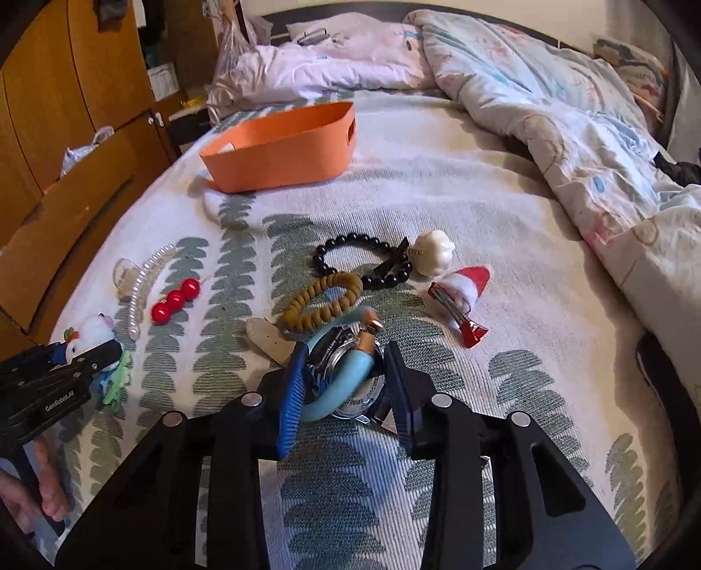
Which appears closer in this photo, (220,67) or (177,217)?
(177,217)

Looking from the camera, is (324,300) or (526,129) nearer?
(324,300)

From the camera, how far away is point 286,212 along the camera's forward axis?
0.26m

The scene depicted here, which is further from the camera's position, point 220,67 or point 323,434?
point 220,67

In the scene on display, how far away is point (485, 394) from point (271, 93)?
31.12 inches

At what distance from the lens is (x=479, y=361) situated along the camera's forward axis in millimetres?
138

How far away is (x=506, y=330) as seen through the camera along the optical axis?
15.6cm

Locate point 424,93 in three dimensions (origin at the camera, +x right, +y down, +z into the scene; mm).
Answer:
(218, -523, 600)

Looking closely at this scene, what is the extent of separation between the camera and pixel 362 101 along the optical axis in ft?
1.76

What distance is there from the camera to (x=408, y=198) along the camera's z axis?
0.26m

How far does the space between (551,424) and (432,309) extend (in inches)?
4.32

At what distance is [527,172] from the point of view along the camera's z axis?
0.932 ft

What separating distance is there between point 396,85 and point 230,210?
2.121 ft

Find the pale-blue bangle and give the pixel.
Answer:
(351, 373)

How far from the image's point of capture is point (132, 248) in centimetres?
26.8

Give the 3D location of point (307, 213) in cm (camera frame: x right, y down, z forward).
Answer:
(-3.7, -6.5, 25.1)

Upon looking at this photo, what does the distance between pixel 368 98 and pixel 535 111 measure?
0.41m

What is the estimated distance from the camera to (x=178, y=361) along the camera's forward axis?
0.17 meters
